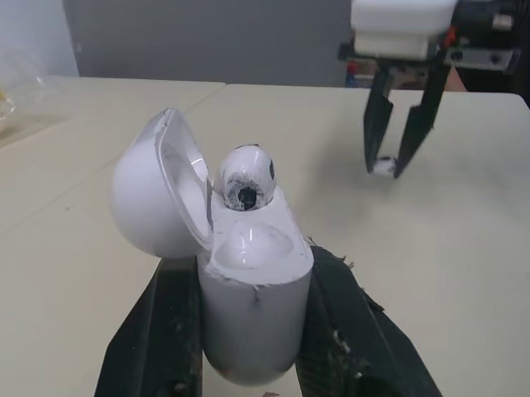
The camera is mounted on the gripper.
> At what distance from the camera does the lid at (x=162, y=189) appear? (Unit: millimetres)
Looks like 67 mm.
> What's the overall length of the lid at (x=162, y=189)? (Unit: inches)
Roughly 1.1 in at its longest.
